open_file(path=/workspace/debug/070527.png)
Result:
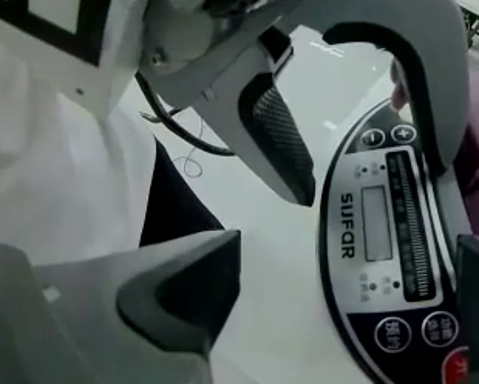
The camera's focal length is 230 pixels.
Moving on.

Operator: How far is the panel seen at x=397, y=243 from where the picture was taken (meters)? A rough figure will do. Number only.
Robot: 0.10
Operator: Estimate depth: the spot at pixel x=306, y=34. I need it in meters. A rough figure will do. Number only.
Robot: 1.83
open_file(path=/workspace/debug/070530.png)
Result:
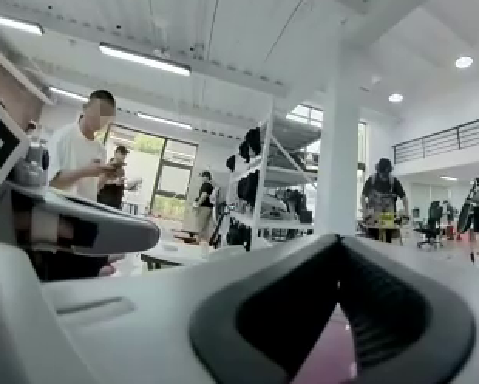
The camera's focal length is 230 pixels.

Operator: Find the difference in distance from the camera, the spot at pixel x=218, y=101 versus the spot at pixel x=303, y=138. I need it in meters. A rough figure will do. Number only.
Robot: 2.14
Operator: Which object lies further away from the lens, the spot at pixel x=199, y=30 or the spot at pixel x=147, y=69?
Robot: spot at pixel x=147, y=69
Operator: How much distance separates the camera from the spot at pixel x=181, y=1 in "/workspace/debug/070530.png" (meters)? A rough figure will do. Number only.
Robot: 1.96
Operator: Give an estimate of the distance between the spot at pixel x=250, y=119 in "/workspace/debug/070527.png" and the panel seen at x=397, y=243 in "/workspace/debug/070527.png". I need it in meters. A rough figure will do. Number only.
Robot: 0.10
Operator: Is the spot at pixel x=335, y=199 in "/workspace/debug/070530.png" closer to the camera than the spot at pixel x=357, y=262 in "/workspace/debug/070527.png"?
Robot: no
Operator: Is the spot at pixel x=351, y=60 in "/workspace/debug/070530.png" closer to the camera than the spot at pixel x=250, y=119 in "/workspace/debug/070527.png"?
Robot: no
